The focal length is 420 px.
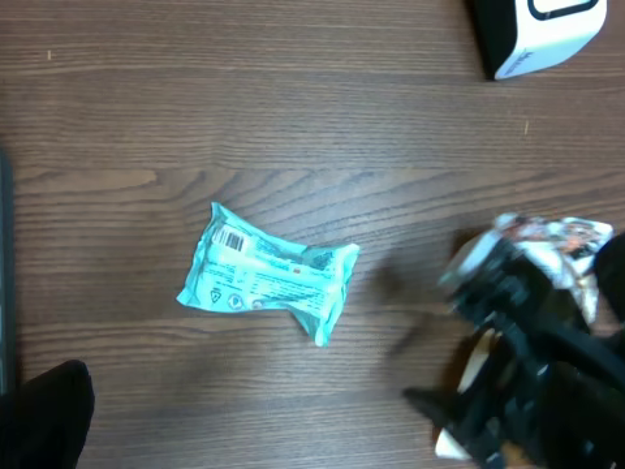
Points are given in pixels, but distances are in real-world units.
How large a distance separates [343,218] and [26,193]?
25.9cm

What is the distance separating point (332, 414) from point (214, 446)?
0.330 ft

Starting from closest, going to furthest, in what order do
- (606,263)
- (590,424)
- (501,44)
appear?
(590,424) → (606,263) → (501,44)

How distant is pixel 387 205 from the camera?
0.381 meters

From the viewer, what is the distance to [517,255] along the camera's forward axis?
256mm

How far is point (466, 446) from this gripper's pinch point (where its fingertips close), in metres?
0.213

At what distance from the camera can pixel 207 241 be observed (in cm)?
33.6

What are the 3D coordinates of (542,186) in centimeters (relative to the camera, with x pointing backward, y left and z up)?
(-40.9, -22.3, 4.6)

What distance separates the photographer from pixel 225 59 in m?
0.368

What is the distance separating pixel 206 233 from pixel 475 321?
213mm

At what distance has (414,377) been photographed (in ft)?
1.225

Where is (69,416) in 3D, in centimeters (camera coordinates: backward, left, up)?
(-8.5, 5.0, -3.7)

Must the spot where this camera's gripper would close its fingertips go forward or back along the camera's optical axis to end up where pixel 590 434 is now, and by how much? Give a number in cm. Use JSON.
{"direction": "back", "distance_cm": 2.4}

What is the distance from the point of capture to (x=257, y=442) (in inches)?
13.68

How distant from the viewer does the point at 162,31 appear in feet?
1.183

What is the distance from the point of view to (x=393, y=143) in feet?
1.269

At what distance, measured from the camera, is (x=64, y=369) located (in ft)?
0.281

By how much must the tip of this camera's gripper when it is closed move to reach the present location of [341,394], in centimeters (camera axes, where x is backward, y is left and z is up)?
(-26.7, -2.7, -10.3)

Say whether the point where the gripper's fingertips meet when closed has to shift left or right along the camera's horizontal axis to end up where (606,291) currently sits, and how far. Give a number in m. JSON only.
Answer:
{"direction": "right", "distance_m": 0.129}

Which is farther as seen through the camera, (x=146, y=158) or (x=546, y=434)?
(x=146, y=158)

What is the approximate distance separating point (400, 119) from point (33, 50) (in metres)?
0.317

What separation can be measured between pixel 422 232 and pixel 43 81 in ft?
1.134

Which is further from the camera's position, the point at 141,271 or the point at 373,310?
the point at 373,310

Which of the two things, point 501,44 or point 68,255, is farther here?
point 501,44

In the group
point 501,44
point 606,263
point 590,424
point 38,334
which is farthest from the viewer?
point 501,44

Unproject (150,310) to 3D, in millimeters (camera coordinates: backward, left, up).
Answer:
(-342, 132, -62)

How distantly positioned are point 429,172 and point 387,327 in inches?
5.75
